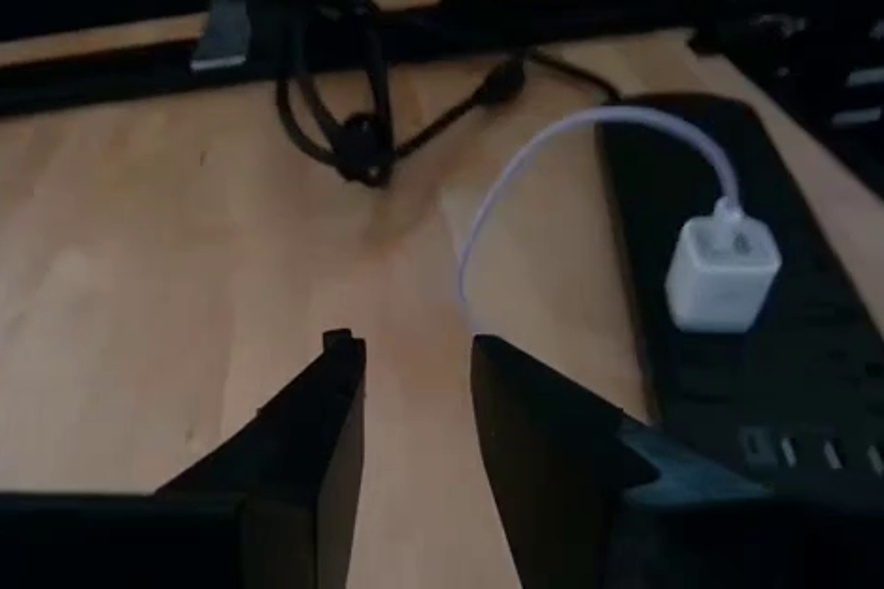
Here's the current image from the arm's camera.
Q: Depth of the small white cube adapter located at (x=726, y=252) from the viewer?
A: About 26.0 centimetres.
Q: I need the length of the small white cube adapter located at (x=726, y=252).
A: 5.6 centimetres or so.
